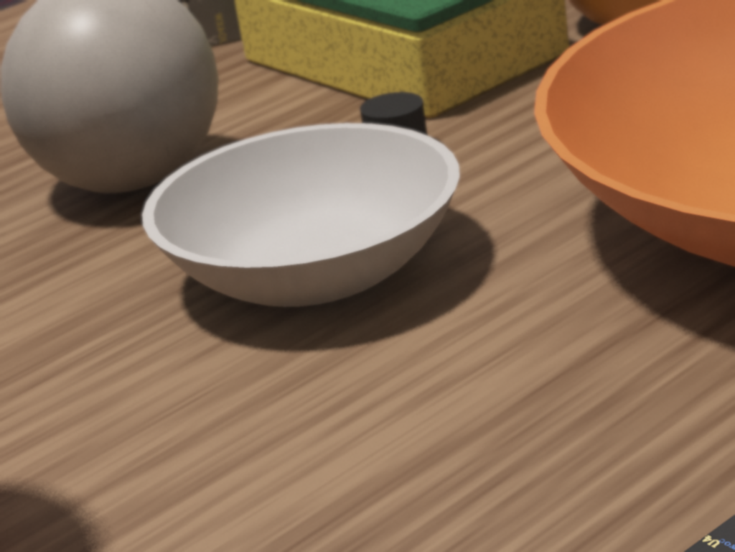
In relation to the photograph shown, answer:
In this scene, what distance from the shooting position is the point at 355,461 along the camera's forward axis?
0.38 metres

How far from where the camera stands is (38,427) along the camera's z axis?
40.8 cm

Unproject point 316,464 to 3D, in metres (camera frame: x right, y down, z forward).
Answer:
(-0.011, 0.043, 0.377)

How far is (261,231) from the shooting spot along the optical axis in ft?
1.56

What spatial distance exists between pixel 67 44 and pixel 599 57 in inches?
6.07

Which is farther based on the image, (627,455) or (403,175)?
(403,175)

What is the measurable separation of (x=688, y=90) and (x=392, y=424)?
0.16 meters

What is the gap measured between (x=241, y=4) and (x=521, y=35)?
0.11 m

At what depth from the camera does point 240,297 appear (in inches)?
17.06

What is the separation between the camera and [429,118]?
1.780 ft

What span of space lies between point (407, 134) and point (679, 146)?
78 millimetres

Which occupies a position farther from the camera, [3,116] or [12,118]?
[3,116]

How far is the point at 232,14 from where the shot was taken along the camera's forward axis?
2.062 feet

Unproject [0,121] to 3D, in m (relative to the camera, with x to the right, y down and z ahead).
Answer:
(-0.131, -0.055, 0.595)

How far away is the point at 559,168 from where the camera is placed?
19.51 inches

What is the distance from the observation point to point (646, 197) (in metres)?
0.39

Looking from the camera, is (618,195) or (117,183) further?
(117,183)
